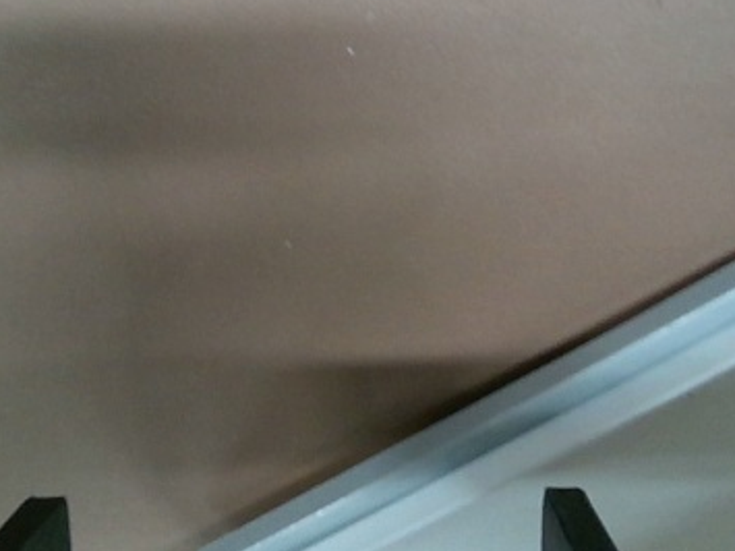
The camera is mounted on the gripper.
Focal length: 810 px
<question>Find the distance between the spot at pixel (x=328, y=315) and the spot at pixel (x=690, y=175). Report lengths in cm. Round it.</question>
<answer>approximately 9 cm</answer>
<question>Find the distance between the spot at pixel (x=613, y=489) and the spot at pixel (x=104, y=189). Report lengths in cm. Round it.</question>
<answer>approximately 14 cm</answer>
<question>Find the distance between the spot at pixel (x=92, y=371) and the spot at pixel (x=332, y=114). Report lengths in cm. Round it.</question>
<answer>approximately 10 cm</answer>
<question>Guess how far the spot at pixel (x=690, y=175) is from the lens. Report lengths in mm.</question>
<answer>approximately 190 mm</answer>
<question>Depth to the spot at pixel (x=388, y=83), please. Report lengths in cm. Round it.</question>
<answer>approximately 18 cm</answer>
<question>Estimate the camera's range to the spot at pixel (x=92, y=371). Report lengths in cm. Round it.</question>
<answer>approximately 21 cm</answer>
